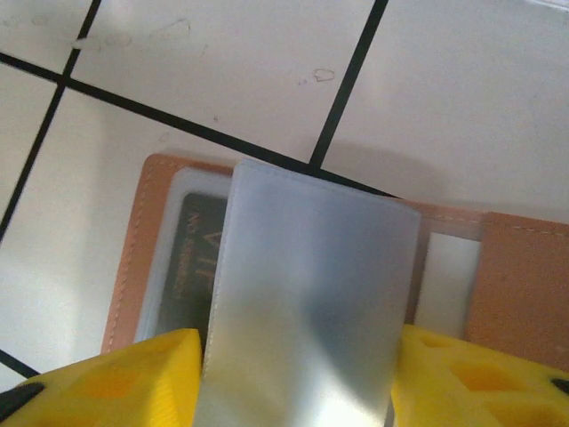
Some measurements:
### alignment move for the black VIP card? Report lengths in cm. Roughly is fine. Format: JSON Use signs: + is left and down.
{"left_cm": 3, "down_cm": -1}

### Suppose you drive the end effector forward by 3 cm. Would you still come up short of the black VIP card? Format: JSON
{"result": false}

